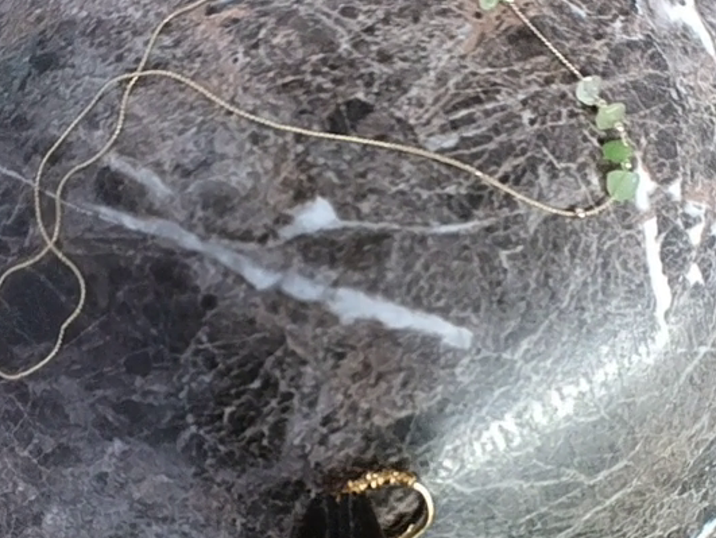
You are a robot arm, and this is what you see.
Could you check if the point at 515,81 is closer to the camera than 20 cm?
Yes

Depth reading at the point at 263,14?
8.6 cm

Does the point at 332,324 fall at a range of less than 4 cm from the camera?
No

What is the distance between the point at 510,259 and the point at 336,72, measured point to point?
5.3 cm

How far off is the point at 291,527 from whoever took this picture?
9.6 cm

